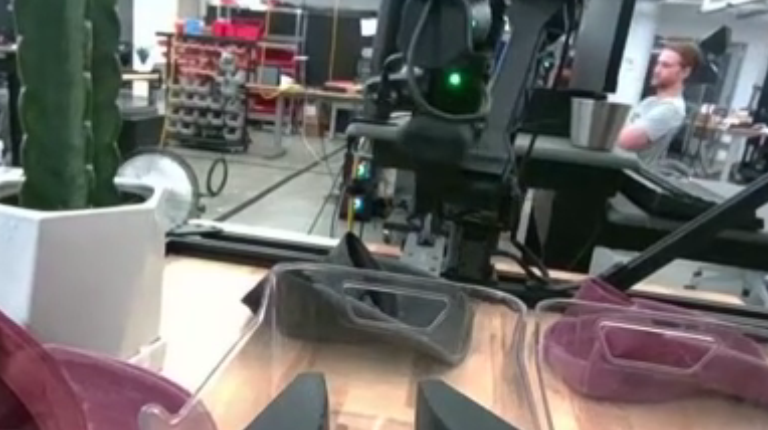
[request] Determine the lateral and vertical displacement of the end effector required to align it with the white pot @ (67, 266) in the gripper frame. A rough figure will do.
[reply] Move 18 cm left and 8 cm down.
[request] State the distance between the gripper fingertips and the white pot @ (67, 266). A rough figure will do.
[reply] Around 37 cm to the white pot @ (67, 266).
